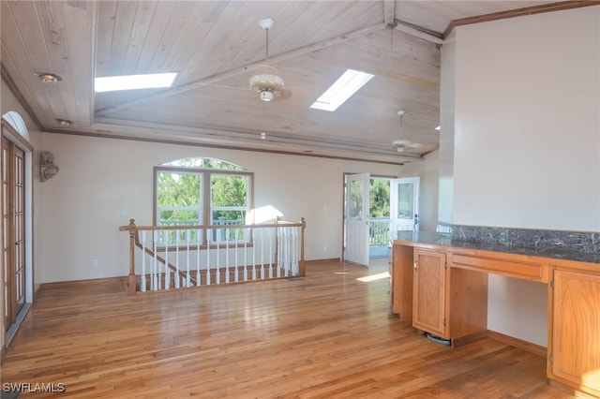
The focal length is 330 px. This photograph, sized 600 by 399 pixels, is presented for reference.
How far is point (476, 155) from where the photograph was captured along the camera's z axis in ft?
10.3

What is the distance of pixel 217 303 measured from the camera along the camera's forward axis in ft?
13.6

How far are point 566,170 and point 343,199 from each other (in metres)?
5.13

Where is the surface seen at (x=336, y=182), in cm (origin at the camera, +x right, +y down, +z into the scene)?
(84, -40, 756)

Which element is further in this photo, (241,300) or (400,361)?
(241,300)

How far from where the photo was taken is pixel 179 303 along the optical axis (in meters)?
4.14

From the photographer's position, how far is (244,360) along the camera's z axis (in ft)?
8.78

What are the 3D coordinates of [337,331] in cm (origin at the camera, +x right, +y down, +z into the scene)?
(38, 133, 330)

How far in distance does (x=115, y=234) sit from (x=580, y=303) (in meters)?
5.84

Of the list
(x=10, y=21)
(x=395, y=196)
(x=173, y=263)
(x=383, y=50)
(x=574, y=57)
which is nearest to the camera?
(x=10, y=21)

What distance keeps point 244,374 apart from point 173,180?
4.23 meters

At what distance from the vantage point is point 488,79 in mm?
3068

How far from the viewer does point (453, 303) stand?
9.47 ft

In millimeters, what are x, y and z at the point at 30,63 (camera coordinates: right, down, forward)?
(-2068, -1047, 2506)

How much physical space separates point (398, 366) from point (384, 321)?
3.30 ft

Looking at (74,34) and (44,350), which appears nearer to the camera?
(74,34)

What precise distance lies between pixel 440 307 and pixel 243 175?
450 centimetres

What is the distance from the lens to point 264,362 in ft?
8.68

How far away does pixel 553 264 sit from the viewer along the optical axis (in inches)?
86.1

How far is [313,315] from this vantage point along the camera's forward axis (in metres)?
3.79

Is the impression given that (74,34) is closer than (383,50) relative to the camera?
Yes

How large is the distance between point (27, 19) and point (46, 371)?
2.44m

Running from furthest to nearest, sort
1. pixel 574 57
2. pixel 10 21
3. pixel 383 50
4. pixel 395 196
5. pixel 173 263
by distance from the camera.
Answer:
pixel 395 196, pixel 173 263, pixel 383 50, pixel 574 57, pixel 10 21
